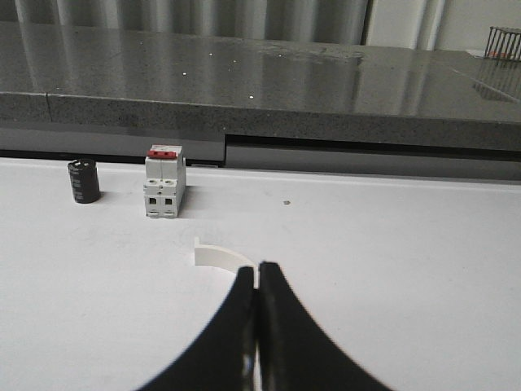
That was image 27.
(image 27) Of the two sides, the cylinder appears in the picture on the left.
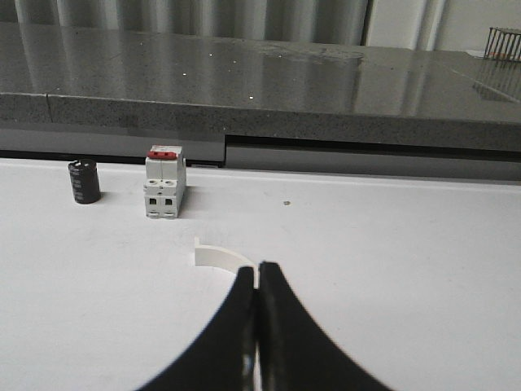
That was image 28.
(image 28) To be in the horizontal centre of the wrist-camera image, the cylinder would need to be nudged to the right.
